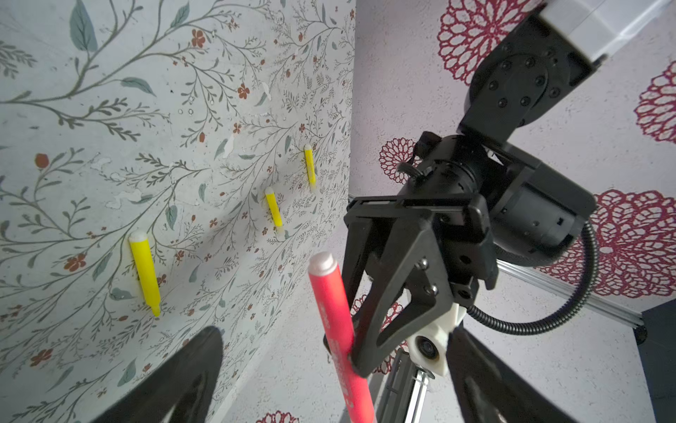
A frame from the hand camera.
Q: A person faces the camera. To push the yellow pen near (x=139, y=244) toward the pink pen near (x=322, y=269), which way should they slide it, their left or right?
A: left
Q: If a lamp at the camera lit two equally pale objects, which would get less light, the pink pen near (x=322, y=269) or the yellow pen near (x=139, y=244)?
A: the yellow pen
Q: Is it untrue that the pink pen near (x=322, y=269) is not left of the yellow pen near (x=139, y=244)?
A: no
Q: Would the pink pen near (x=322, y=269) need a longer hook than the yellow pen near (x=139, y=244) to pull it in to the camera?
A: no
